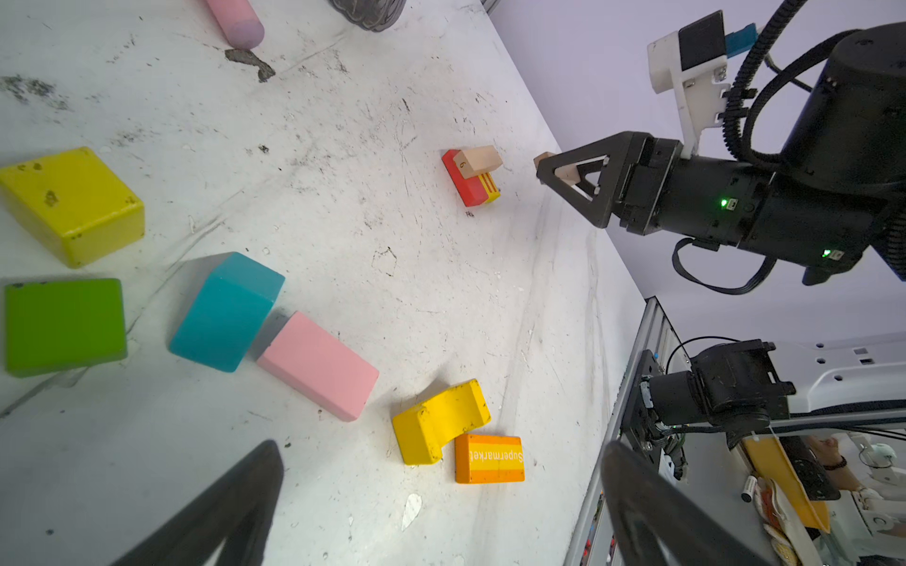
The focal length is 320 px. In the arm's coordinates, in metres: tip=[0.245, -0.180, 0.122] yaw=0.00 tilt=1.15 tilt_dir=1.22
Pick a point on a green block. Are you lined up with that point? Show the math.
Green block: pixel (86, 327)
Where the gripper would land, going straight down: (313, 478)
Error right in the picture ≈ -0.104 m
Error up in the picture ≈ 0.045 m
Picture right, in the arm's axes = (cos(yaw), sin(yaw)) = (cos(0.00), sin(0.00)) = (1.000, 0.000)
Picture up, in the arm's axes = (-sin(yaw), cos(yaw)) = (0.000, 1.000)
Move = error right × picture right + error up × picture up = -0.104 × (1.000, 0.000) + 0.045 × (0.000, 1.000) = (-0.104, 0.045) m
Target = tip + move = (0.245, -0.180) + (-0.104, 0.045) = (0.141, -0.135) m
Length of the move = √((-0.104)² + 0.045²) = 0.113 m
Lined up (within 0.02 m)? 0.113 ≥ 0.02, so no
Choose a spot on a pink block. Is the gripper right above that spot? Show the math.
Pink block: pixel (306, 356)
Where the gripper would land, going straight down: (313, 478)
Error right in the picture ≈ -0.021 m
Error up in the picture ≈ 0.052 m
Picture right, in the arm's axes = (cos(yaw), sin(yaw)) = (cos(0.00), sin(0.00)) = (1.000, 0.000)
Picture up, in the arm's axes = (-sin(yaw), cos(yaw)) = (0.000, 1.000)
Move = error right × picture right + error up × picture up = -0.021 × (1.000, 0.000) + 0.052 × (0.000, 1.000) = (-0.021, 0.052) m
Target = tip + move = (0.245, -0.180) + (-0.021, 0.052) = (0.224, -0.128) m
Length of the move = √((-0.021)² + 0.052²) = 0.056 m
Lined up (within 0.02 m)? 0.056 ≥ 0.02, so no
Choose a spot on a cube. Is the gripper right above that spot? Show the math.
Cube: pixel (230, 307)
Where the gripper would land, going straight down: (313, 478)
Error right in the picture ≈ -0.062 m
Error up in the picture ≈ 0.064 m
Picture right, in the arm's axes = (cos(yaw), sin(yaw)) = (cos(0.00), sin(0.00)) = (1.000, 0.000)
Picture up, in the arm's axes = (-sin(yaw), cos(yaw)) = (0.000, 1.000)
Move = error right × picture right + error up × picture up = -0.062 × (1.000, 0.000) + 0.064 × (0.000, 1.000) = (-0.062, 0.064) m
Target = tip + move = (0.245, -0.180) + (-0.062, 0.064) = (0.183, -0.116) m
Length of the move = √((-0.062)² + 0.064²) = 0.089 m
Lined up (within 0.02 m)? 0.089 ≥ 0.02, so no
